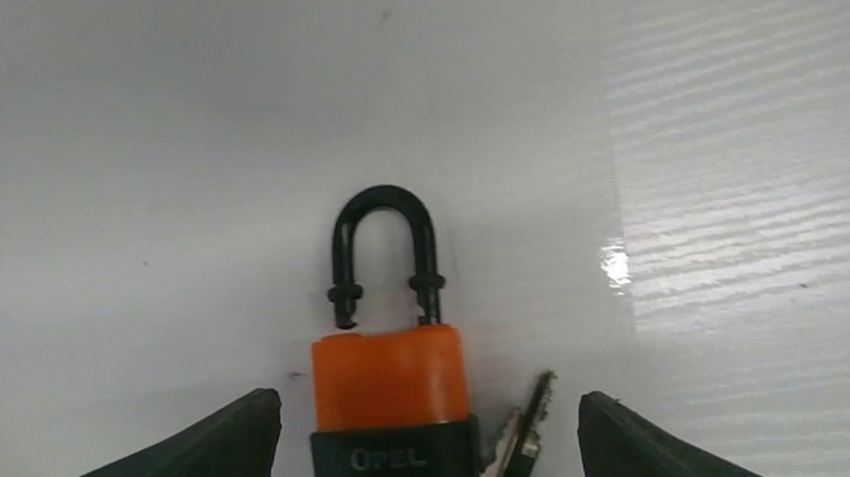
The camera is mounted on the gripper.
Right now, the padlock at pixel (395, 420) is 1.3 centimeters from the gripper tips.
